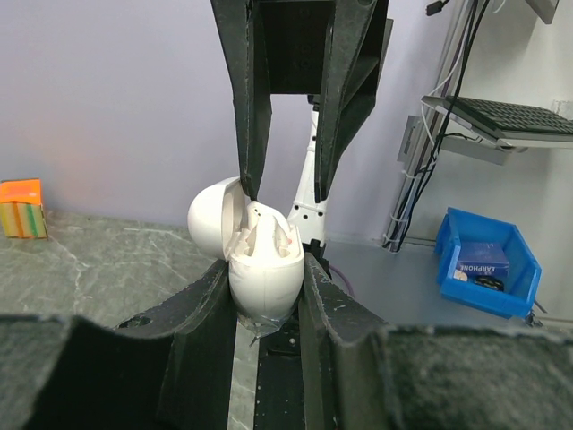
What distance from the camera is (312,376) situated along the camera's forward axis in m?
0.074

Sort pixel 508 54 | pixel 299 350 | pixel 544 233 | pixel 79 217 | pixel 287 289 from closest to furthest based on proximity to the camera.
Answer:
1. pixel 287 289
2. pixel 299 350
3. pixel 508 54
4. pixel 79 217
5. pixel 544 233

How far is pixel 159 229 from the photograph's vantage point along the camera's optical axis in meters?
0.770

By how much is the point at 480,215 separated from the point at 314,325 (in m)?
0.859

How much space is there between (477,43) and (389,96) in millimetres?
192

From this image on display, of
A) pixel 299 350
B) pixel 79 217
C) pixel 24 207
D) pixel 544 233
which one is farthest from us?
pixel 544 233

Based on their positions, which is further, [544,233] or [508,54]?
[544,233]

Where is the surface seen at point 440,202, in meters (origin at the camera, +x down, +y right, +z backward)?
(-0.034, 0.372, -0.835)

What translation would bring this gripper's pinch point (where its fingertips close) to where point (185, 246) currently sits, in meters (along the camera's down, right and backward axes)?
(0.044, -0.201, -0.579)

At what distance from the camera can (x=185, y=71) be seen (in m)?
0.688

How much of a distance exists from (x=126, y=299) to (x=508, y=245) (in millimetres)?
786

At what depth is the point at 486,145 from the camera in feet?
2.323

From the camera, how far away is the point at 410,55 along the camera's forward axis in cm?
67.8

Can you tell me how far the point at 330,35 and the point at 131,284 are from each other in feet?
1.898

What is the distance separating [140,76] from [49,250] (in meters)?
0.376

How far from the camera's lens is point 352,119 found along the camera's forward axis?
175 millimetres

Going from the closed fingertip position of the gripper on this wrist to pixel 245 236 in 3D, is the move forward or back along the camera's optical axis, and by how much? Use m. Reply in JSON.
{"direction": "back", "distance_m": 0.034}

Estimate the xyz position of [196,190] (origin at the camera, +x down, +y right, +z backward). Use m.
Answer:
(-0.062, -0.204, -0.806)

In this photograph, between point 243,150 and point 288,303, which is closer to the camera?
point 288,303

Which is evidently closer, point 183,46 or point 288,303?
point 288,303

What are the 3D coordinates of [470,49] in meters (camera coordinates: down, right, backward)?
(-0.301, 0.333, -0.624)

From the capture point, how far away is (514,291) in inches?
26.76

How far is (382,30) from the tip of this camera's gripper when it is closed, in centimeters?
11.7

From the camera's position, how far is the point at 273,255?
0.105 m

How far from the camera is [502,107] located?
63.7 centimetres

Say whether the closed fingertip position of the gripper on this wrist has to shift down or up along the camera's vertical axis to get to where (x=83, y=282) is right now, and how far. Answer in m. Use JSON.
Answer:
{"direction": "down", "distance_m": 0.093}

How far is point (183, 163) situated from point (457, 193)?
2.081 feet
